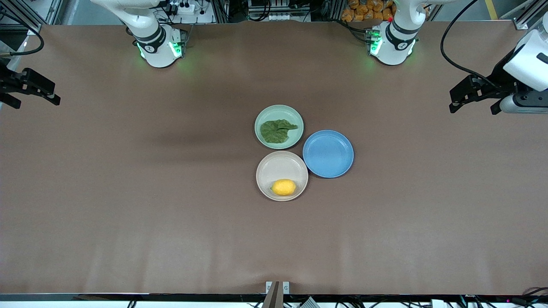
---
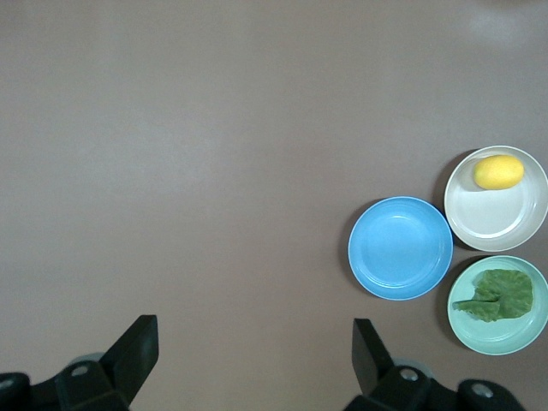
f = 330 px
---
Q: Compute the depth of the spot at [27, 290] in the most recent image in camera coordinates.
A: 64.5 cm
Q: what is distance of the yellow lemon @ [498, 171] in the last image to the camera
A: 56.5 cm
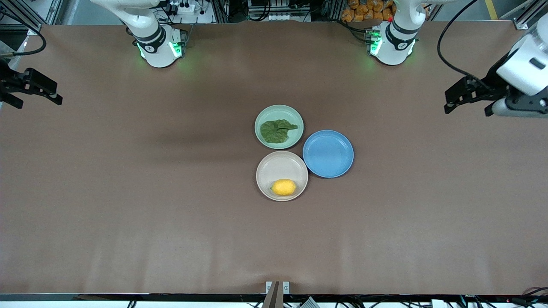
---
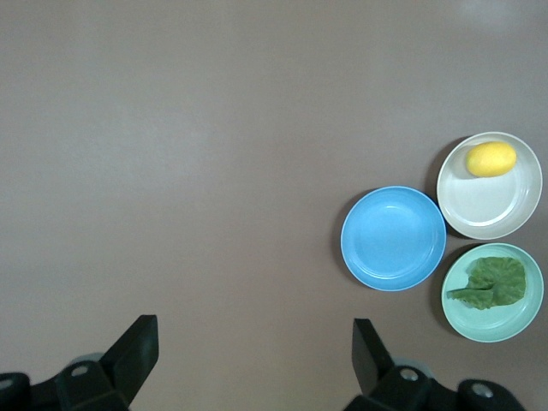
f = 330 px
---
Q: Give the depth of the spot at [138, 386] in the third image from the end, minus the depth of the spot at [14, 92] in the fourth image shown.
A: -45.7 cm
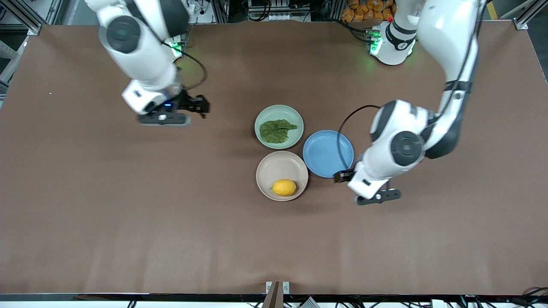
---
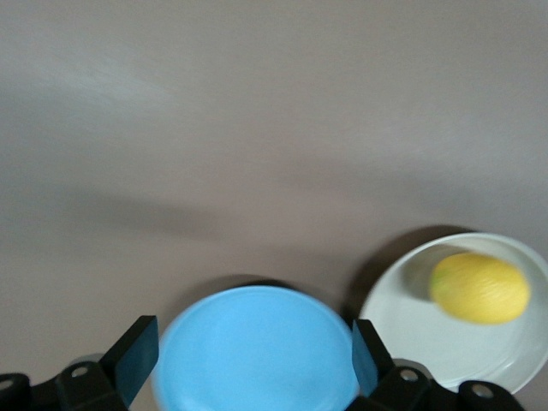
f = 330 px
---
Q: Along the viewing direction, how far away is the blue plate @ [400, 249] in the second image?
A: 63.2 cm
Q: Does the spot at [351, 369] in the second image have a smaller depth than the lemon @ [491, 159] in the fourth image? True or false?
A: false
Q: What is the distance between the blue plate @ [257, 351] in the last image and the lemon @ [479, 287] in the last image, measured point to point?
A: 21.2 cm
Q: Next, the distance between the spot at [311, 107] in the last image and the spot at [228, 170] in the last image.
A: 9.2 cm
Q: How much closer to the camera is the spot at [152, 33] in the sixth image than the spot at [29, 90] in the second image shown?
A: 33.8 cm
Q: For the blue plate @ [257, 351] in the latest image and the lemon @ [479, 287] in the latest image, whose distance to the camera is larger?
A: the blue plate
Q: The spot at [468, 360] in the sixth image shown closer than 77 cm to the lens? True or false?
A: true
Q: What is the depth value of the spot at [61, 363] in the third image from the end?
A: 64.5 cm
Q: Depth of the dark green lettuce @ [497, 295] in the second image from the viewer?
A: 61.5 cm
